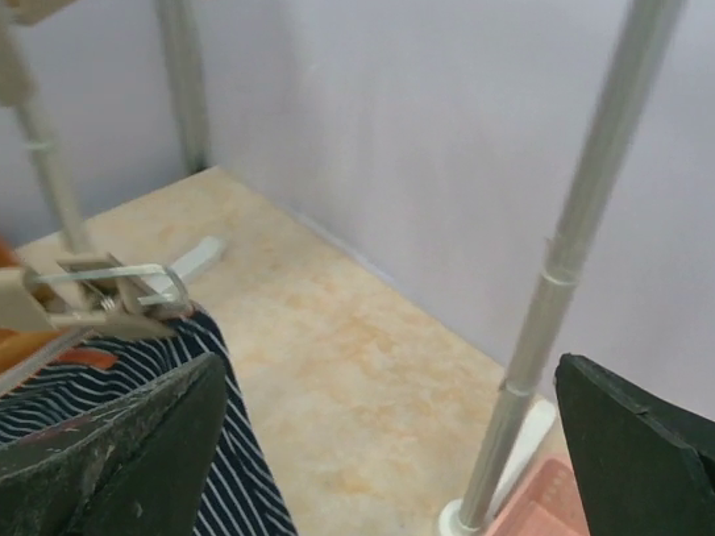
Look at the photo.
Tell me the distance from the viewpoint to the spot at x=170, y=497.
11.2 centimetres
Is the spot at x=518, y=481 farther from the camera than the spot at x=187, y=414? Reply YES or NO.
YES
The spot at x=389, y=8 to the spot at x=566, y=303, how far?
42.2 centimetres
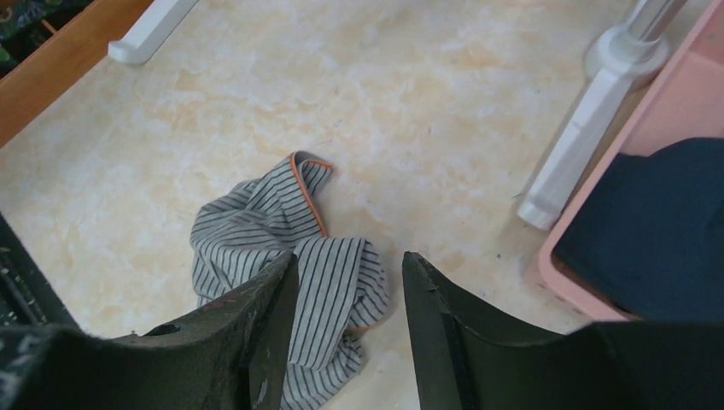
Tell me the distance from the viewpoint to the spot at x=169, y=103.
41.1 centimetres
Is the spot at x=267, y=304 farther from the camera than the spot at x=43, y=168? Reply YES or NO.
NO
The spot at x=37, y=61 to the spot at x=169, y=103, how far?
14.8 centimetres
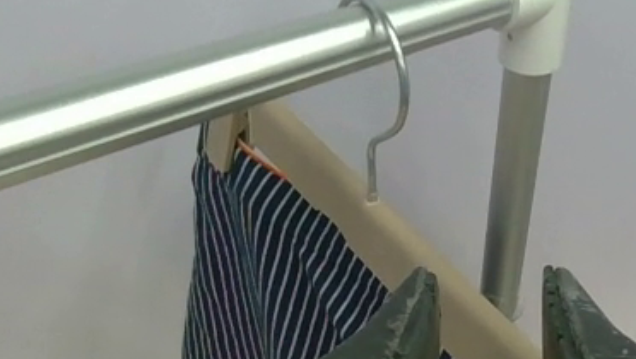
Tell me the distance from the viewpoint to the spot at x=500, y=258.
33.7 centimetres
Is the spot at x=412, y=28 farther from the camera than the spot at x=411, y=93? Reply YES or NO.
NO
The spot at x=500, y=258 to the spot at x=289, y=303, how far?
9.8 centimetres
